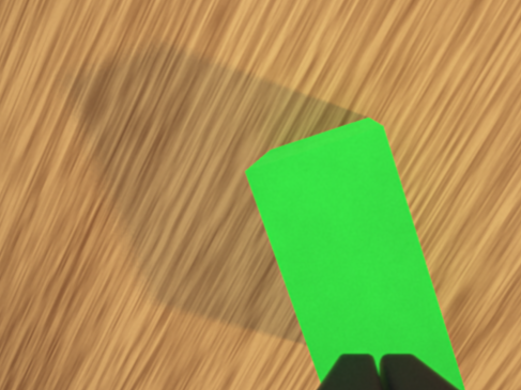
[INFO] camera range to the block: 154 mm
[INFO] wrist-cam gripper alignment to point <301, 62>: 17 mm left and 72 mm up
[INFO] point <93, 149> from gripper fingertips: 178 mm
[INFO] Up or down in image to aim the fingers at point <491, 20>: Up
